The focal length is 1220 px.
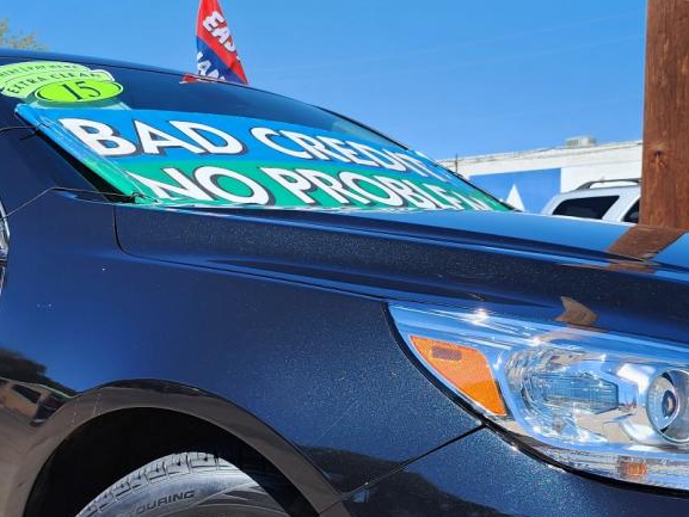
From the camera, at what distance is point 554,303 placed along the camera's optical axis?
1728 mm

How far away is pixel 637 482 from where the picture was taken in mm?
1533

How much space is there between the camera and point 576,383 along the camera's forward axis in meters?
1.61

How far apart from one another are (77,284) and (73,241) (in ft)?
0.35

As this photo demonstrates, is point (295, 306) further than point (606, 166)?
No

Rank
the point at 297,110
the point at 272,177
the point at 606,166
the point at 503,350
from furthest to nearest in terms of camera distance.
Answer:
the point at 606,166 → the point at 297,110 → the point at 272,177 → the point at 503,350

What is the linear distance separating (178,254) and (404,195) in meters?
0.89

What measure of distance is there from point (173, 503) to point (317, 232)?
504mm

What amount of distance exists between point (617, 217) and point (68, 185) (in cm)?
794

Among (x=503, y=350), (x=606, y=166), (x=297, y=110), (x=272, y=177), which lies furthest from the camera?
(x=606, y=166)

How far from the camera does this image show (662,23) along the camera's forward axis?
4880 millimetres

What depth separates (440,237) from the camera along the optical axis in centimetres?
205

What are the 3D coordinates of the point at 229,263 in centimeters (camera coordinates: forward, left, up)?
(199, 19, -1)

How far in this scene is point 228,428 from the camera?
1.81 metres

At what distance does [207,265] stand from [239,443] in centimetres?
31

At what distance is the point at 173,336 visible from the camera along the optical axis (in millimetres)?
1927

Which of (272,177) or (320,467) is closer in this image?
(320,467)

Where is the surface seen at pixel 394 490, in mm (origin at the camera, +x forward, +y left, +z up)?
(1628, -68, -312)

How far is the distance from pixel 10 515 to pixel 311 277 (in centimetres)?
71

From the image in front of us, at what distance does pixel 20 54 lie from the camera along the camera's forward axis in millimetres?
3031

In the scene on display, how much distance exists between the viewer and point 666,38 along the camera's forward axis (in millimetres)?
4860

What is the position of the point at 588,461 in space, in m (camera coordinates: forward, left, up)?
(1.55, -0.31, -0.26)

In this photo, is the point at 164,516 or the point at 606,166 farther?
the point at 606,166
